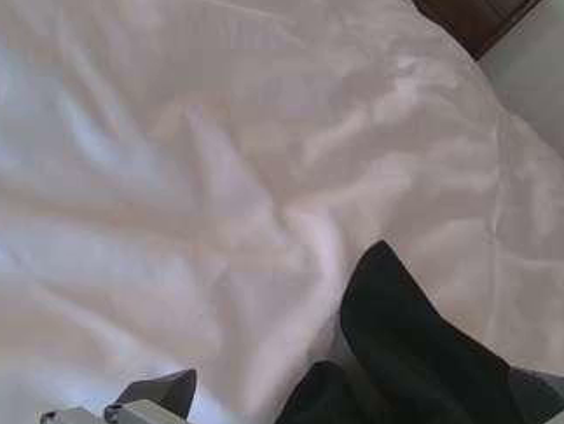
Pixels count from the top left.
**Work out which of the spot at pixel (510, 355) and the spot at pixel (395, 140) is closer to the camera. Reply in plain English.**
The spot at pixel (510, 355).

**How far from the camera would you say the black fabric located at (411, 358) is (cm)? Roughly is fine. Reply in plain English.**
Somewhere near 35 cm.

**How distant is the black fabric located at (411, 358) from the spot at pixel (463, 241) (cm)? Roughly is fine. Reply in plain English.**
Estimated: 31 cm.

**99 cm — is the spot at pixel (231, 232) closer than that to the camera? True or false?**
True

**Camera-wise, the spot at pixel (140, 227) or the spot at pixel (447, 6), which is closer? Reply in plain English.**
Should be the spot at pixel (140, 227).

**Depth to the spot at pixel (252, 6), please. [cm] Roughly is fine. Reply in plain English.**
About 65 cm.

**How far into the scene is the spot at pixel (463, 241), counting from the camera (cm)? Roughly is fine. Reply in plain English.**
Looks like 64 cm.

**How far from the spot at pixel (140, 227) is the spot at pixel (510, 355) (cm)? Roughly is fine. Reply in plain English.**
Around 34 cm, point to point.

